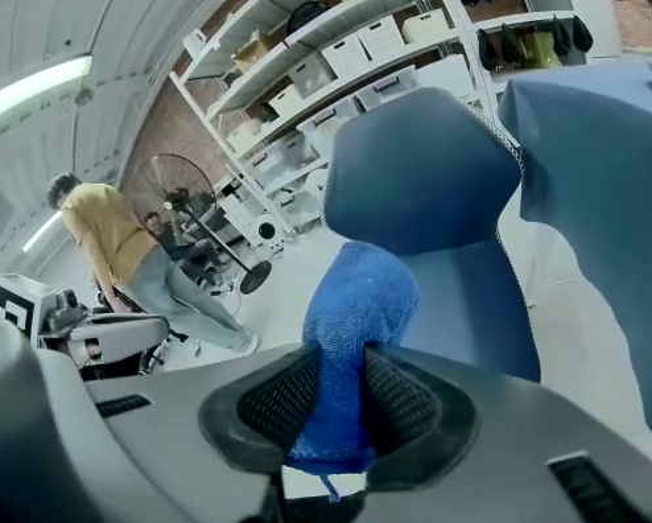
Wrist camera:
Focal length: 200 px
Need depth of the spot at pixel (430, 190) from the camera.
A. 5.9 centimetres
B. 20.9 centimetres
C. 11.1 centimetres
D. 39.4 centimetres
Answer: D
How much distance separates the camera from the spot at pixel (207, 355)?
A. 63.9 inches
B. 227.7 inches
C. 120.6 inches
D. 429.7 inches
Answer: A
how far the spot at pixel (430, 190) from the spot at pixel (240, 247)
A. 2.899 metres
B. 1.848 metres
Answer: A
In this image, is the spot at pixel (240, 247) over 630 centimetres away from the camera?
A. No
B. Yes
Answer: A
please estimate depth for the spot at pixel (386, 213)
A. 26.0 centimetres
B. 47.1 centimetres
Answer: B
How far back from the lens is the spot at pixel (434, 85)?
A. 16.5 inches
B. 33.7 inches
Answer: B
